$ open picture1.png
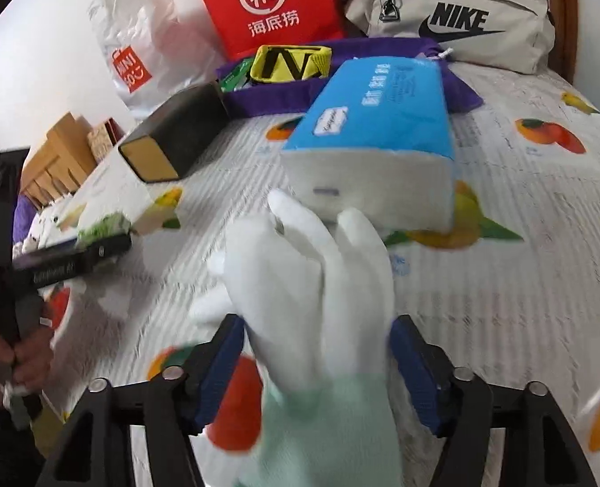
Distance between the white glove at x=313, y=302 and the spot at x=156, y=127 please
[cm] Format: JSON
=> {"result_cm": 23.1}
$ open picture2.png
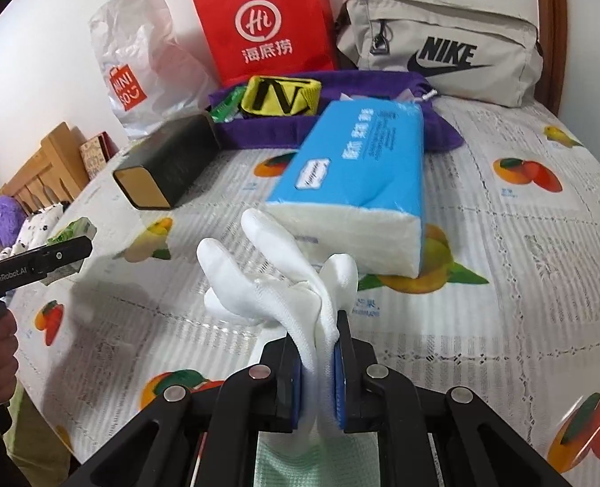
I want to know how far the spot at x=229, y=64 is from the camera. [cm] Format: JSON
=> {"result_cm": 44.0}
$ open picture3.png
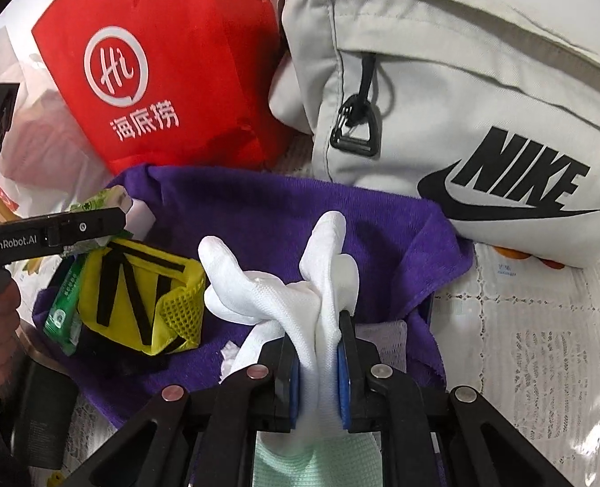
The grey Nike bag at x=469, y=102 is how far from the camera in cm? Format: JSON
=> {"result_cm": 11.0}
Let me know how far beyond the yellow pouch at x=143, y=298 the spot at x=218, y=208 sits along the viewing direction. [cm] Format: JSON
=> {"result_cm": 7.4}
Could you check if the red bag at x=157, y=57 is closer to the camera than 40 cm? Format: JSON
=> {"result": true}
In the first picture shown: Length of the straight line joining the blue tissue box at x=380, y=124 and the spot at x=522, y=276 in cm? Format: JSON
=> {"result_cm": 11.0}
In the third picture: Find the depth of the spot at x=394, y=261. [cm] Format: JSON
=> {"result_cm": 17.2}
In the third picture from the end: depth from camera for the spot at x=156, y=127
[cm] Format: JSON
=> {"result_cm": 22.6}
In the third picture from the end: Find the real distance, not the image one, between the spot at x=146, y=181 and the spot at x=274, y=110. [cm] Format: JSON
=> {"result_cm": 17.3}
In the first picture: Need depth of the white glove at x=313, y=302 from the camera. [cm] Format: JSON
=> {"result_cm": 11.6}
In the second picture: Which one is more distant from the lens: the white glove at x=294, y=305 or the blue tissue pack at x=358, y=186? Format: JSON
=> {"result": "blue tissue pack"}
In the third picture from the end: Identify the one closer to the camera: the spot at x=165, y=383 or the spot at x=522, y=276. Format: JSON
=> {"result": "spot at x=165, y=383"}
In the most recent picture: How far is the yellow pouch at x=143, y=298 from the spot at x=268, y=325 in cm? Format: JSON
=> {"result_cm": 10.1}
